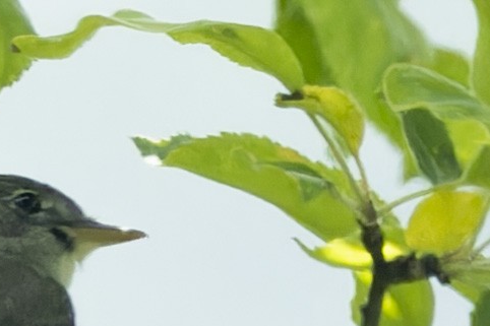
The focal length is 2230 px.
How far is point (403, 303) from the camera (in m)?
0.579
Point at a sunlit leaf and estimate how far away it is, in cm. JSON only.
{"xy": [263, 177], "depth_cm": 51.3}
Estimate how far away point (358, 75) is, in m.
0.501
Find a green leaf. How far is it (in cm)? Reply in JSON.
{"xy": [187, 33], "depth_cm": 47.3}
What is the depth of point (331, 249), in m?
0.546
